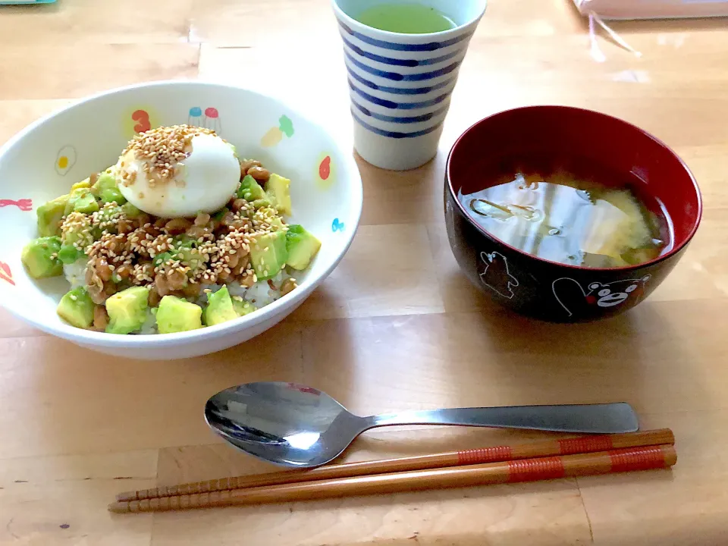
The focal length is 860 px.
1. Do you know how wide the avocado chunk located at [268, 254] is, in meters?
About 0.017 m.
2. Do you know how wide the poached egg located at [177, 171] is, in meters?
About 0.056 m.
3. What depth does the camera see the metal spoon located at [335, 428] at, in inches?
About 13.7 in.
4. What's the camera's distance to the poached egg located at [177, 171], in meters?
About 0.376 m.
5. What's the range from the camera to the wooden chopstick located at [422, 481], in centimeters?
About 33.6 cm.
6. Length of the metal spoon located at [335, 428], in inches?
About 6.8 in.
